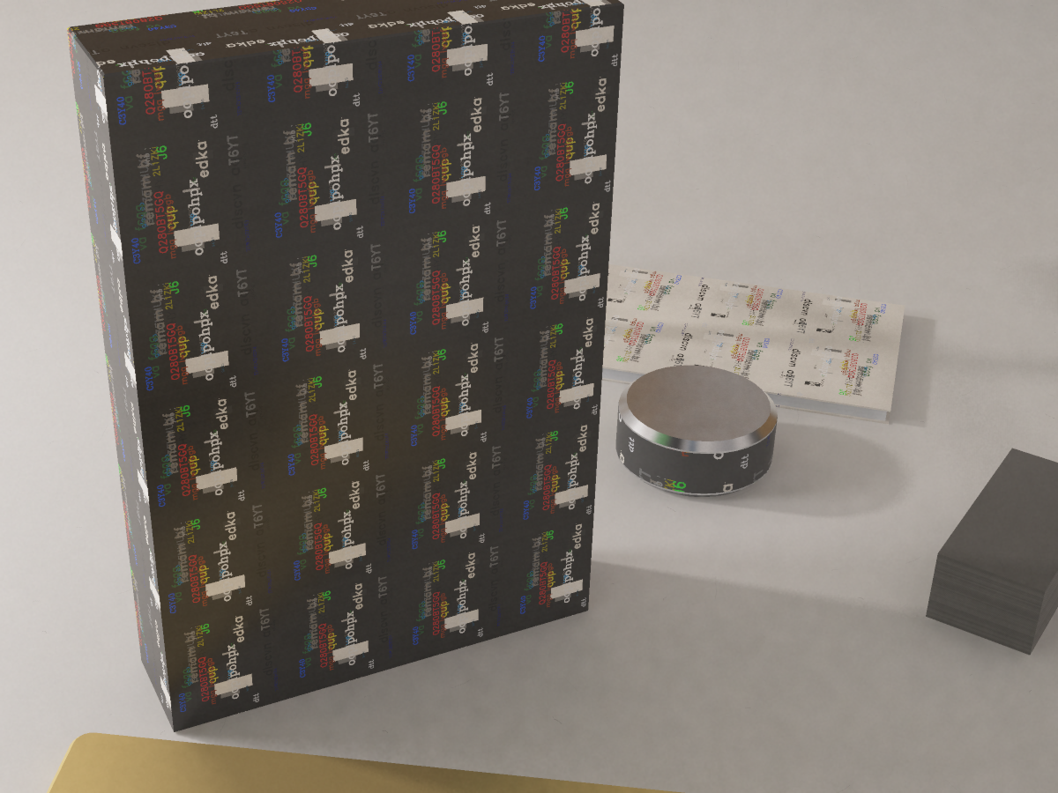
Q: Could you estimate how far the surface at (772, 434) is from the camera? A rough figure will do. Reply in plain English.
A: The surface at (772, 434) has a depth from the camera of 91 cm.
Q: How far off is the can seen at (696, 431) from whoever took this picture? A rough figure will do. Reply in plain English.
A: The scene depth at the can seen at (696, 431) is 89 cm.
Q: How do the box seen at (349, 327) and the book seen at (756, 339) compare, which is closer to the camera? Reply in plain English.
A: Comparing the box seen at (349, 327) with the book seen at (756, 339), the nearer to the camera is the box.
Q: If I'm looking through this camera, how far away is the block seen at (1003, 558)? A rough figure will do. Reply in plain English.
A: The scene depth at the block seen at (1003, 558) is 80 cm.
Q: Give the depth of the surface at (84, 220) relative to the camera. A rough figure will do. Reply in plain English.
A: From the lens, the surface at (84, 220) is about 116 cm away.
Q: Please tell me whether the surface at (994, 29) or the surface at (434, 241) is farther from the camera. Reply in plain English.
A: Ranking the surface at (994, 29) and the surface at (434, 241) by depth, the farther comes out as the surface at (994, 29).
